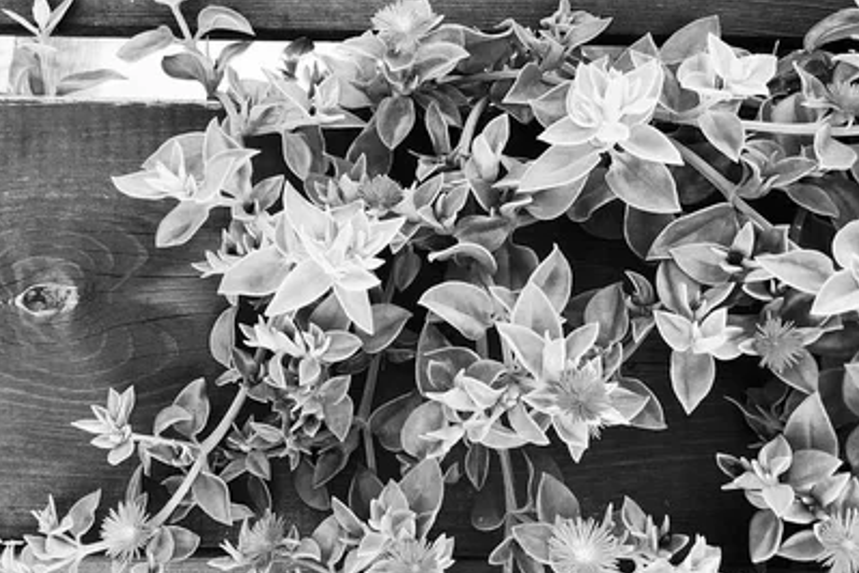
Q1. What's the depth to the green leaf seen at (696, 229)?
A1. 44.1 cm

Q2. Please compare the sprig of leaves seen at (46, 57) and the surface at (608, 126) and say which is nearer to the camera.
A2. the surface at (608, 126)

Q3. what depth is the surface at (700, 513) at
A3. 50.3 cm

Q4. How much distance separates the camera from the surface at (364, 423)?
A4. 47.2 cm

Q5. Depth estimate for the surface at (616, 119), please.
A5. 40.6 cm

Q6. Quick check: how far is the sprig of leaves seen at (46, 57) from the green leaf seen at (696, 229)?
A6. 19.5 cm

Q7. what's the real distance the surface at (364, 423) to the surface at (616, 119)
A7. 11.8 cm

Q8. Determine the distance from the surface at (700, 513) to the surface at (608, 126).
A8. 15.2 cm

